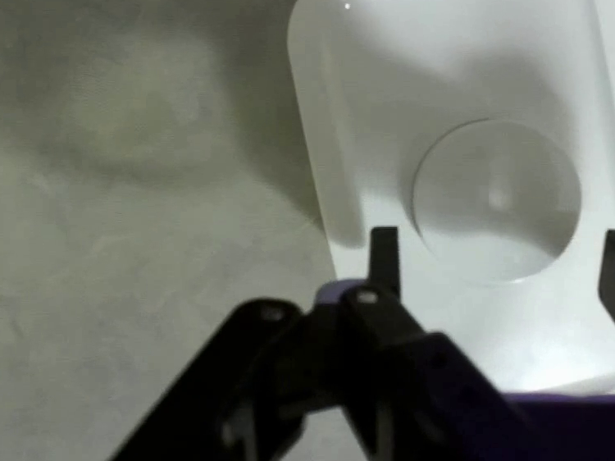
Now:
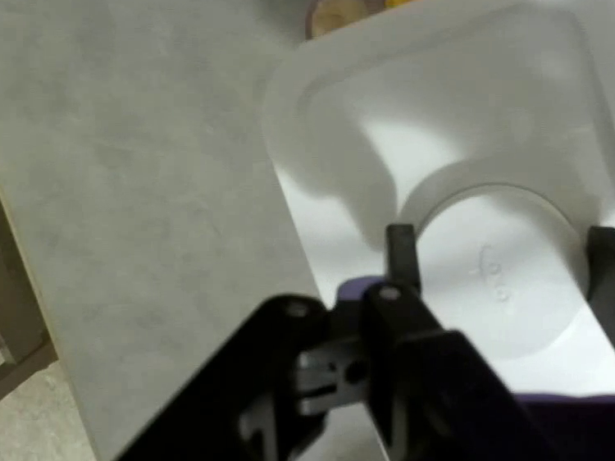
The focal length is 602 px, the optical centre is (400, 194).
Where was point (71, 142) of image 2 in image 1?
out of view
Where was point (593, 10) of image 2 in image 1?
moved
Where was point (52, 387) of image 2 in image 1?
out of view
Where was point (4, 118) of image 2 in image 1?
out of view
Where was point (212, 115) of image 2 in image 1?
[47, 166]
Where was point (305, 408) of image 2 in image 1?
on the gripper
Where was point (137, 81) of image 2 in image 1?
out of view
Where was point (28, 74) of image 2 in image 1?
out of view
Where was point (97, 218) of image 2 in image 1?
out of view
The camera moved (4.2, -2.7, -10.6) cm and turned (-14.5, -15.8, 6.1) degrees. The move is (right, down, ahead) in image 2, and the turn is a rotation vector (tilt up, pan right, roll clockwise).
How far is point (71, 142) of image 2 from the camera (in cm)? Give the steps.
Match in image 1: out of view, so can't triangulate
Estimated depth ≈ 50.7 cm
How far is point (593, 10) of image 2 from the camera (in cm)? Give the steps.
Match in image 1: it moved, so can't triangulate
Estimated depth ≈ 16.1 cm
